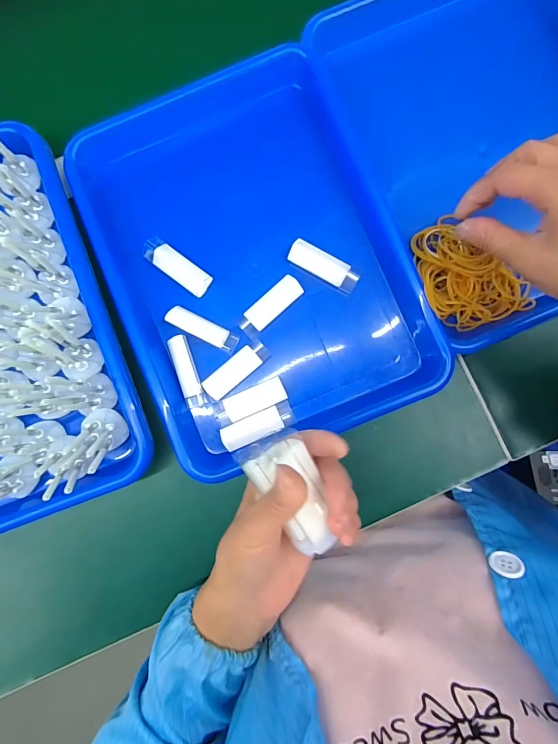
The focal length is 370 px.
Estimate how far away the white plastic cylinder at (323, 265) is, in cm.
33.9
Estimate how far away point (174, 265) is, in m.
0.339
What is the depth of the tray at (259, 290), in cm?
33.6
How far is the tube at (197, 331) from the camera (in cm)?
33.5
